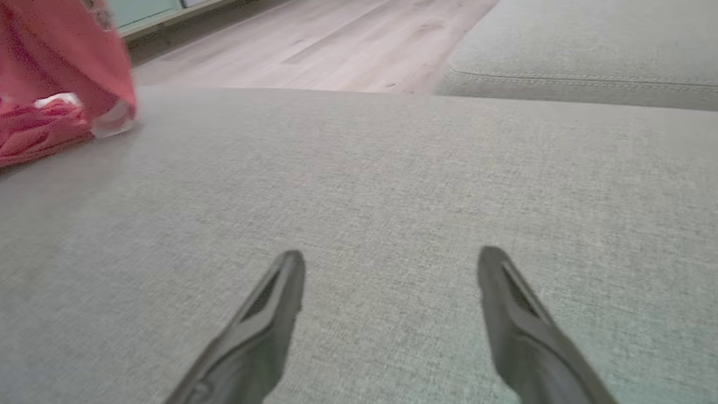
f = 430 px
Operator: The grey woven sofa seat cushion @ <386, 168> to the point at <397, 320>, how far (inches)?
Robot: 4.3 in
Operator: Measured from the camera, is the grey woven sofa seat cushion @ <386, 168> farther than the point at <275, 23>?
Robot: No
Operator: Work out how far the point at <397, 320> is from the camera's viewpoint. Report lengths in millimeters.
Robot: 155 mm
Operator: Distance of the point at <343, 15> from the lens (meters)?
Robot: 2.338 m
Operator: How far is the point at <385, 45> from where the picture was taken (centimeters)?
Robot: 180.3 cm
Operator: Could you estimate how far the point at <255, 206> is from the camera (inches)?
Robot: 9.2 in
